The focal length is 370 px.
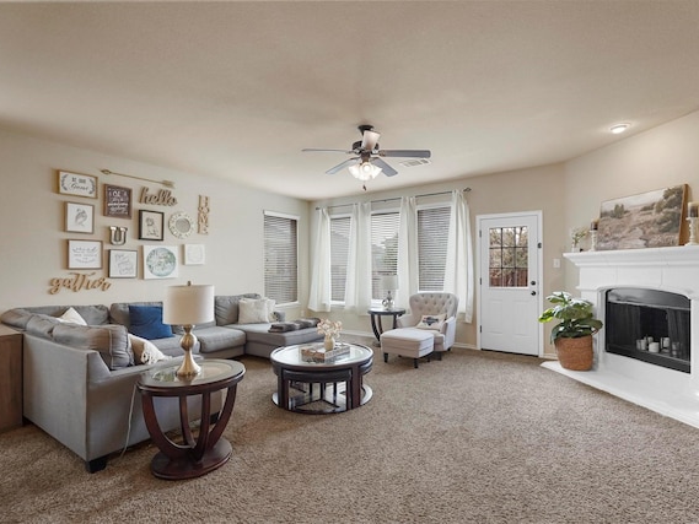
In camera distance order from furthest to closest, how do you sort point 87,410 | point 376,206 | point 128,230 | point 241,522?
1. point 376,206
2. point 128,230
3. point 87,410
4. point 241,522

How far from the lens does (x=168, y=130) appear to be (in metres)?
3.85

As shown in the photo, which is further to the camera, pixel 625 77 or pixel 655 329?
pixel 655 329

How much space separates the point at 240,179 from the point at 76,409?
13.3 feet

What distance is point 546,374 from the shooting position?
428 centimetres

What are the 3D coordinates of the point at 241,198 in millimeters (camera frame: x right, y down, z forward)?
(-1803, -1074, 6291)

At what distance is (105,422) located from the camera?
97.4 inches

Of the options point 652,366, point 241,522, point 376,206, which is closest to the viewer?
point 241,522

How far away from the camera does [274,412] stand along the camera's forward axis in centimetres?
332

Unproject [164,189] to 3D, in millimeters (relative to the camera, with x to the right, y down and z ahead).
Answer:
(-2564, -1007, 5245)

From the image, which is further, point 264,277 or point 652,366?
point 264,277

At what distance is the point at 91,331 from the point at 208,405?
0.96 metres

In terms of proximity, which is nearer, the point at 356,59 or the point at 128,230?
the point at 356,59

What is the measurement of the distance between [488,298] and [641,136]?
9.03 feet

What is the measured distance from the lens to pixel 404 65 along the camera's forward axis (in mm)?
2562

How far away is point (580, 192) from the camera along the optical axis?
4614mm

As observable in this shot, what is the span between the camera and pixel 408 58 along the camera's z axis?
8.12 feet

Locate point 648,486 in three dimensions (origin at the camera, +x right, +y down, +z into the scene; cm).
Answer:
(176, 132, 210)

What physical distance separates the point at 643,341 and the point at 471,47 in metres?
3.65

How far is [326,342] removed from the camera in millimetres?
3695

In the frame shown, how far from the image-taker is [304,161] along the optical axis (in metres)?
4.84

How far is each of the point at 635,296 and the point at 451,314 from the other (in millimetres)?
2229

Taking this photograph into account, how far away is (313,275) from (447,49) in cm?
542
